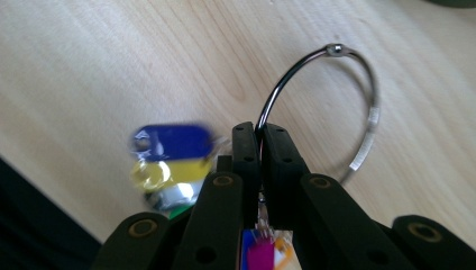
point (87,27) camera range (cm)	12.6
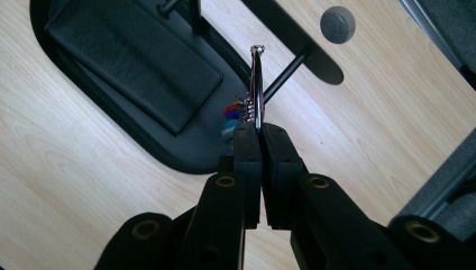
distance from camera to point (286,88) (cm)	32.5
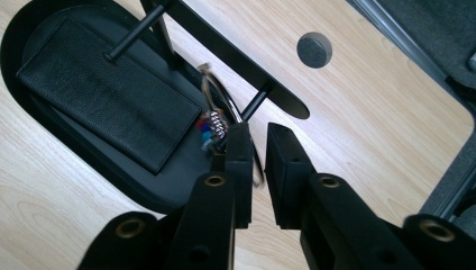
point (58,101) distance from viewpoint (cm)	27.2
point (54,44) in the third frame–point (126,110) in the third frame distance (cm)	11.3
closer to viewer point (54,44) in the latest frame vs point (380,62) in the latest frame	point (54,44) in the latest frame
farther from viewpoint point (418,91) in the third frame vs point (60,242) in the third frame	point (418,91) in the third frame
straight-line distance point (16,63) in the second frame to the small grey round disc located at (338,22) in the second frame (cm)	40.4
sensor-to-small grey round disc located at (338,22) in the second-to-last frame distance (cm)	32.9
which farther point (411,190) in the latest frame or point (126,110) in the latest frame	point (411,190) in the latest frame
